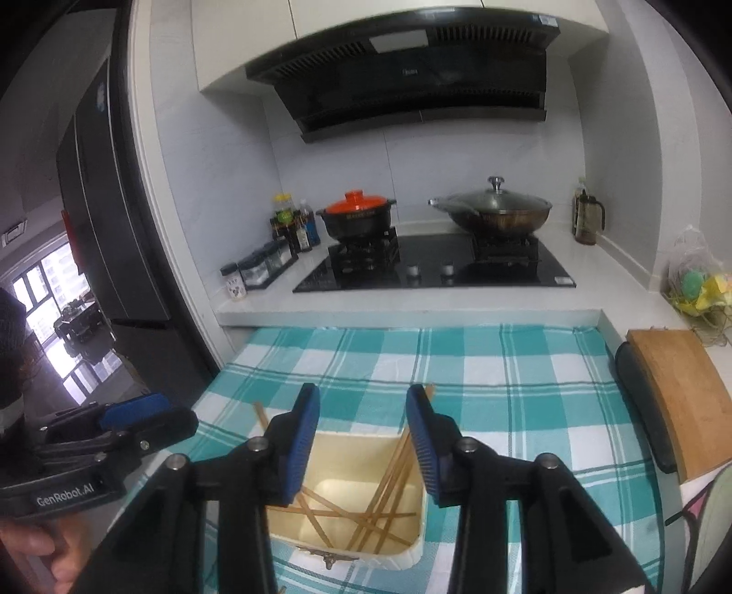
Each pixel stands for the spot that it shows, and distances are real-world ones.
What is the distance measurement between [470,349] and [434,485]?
49.4 cm

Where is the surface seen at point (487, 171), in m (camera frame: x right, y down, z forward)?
(0.464, -0.534, 0.863)

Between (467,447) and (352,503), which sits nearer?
(467,447)

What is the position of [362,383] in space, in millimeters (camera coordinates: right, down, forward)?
(2, 124, 510)

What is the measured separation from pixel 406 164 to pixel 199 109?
0.772 meters

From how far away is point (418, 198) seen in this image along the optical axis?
3.285 feet

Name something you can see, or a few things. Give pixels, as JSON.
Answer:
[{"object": "dark fridge", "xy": [109, 219]}, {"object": "wooden cutting board", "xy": [676, 397]}]

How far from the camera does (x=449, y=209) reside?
0.508 meters

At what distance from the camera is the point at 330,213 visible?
784 millimetres

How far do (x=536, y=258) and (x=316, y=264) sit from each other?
0.702 m

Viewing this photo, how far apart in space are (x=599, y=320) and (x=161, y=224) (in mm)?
1094

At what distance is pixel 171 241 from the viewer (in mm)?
616

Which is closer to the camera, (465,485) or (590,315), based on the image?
(465,485)

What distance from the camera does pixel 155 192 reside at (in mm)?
539

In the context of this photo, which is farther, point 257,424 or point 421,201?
point 421,201

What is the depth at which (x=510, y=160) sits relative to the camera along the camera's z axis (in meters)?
0.808

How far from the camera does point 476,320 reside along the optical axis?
0.559 metres

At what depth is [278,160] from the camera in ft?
3.433
